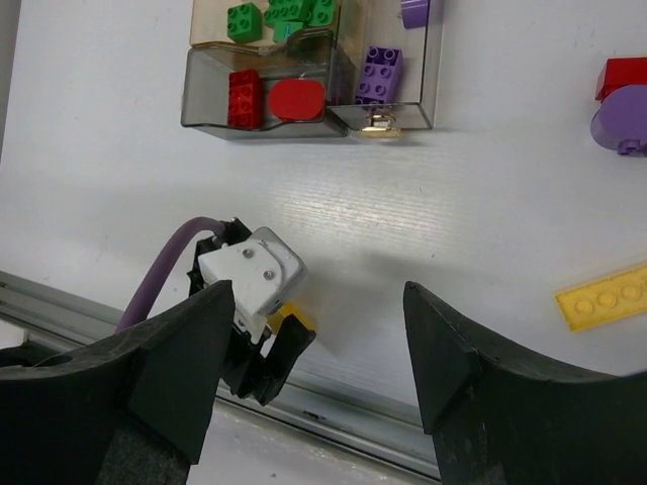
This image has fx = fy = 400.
For alignment with the tray located at 304,125, would you move the gripper left or right?
Left.
How far must I push the gripper forward so the fingertips line up with the loose red brick located at 624,76 (inches)?
7.3 inches.
Looking down the gripper's axis, how far ahead of the tips is the tray located at 304,125 (inches)?
9.4 inches.
how much to nudge the hand left or right for the loose red brick located at 624,76
[inches]
Right: 8.2 inches.
